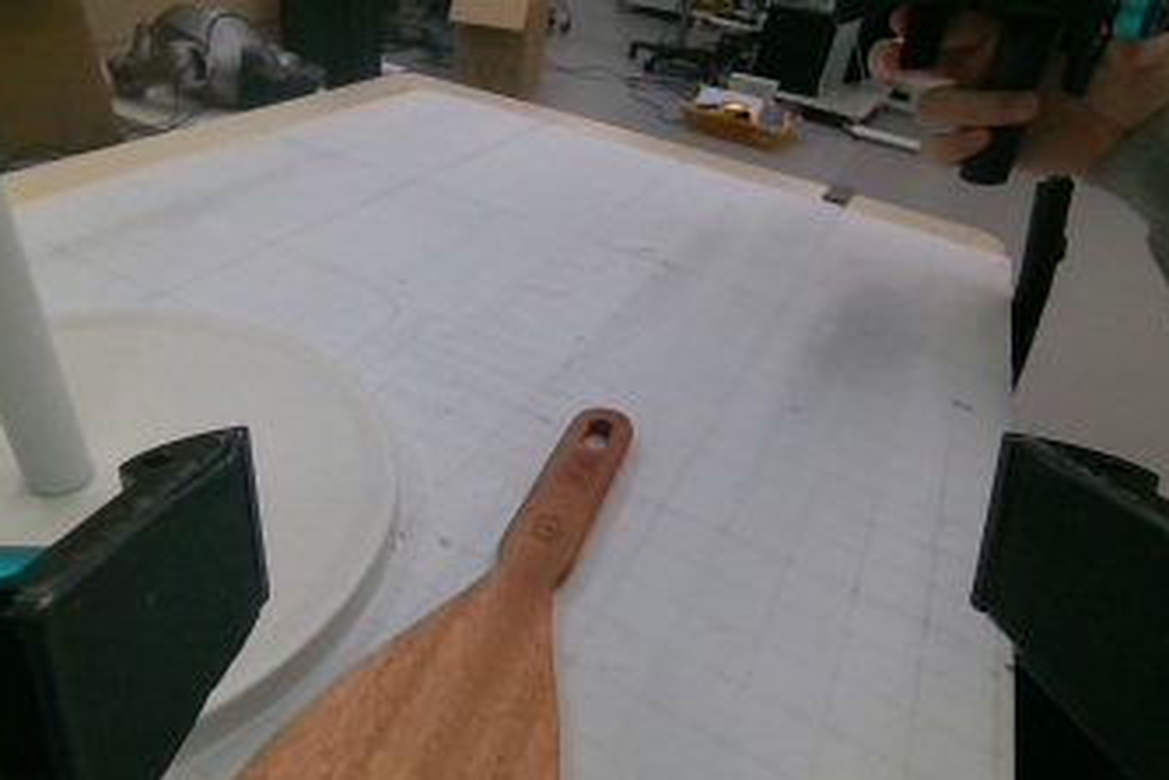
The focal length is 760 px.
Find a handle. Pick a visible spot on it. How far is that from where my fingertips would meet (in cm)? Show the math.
Where the fingertips would meet: at (607, 469), depth ≈ 11.4 cm
Handle: at (544, 533), depth ≈ 24.9 cm
Forward = object depth − fingertip depth = 24.9 − 11.4 = 13.5 cm
Right of the fingertips ≈ -0.9 cm
Down from the fingertips ≈ 3.0 cm
Total distance = √(forward² + right² + down²) = √(13.5² + (-0.9)² + 3.0²) = 13.9 cm
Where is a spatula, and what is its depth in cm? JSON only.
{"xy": [414, 753], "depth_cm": 18.8}
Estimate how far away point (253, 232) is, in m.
0.415
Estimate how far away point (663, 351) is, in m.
0.369
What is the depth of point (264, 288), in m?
0.368
